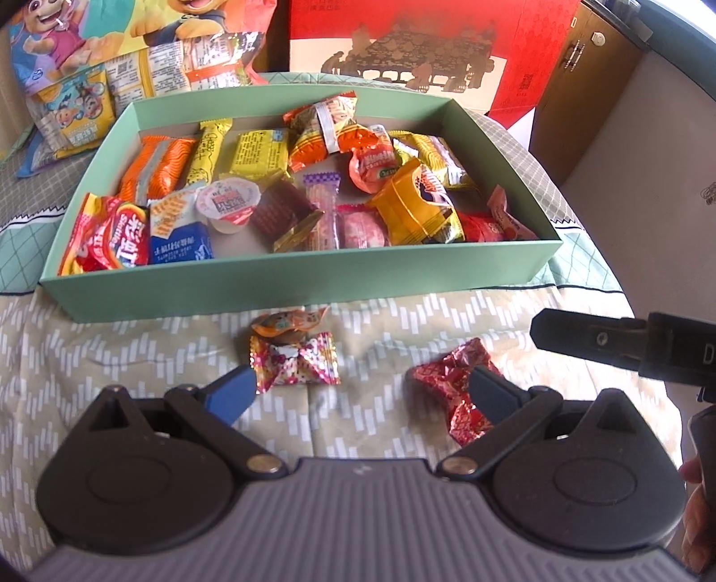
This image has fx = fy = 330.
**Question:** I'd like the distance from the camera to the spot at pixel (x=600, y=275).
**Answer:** 31.7 cm

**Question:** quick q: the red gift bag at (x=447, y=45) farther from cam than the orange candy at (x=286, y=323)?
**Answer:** Yes

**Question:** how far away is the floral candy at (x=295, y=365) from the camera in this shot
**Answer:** 19.5 cm

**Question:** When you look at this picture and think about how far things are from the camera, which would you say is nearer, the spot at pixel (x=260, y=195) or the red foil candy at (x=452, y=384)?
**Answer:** The red foil candy at (x=452, y=384)

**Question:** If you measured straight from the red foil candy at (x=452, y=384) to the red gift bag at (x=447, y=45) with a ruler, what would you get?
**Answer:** 48.1 cm

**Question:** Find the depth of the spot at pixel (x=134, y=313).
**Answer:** 18.8 cm

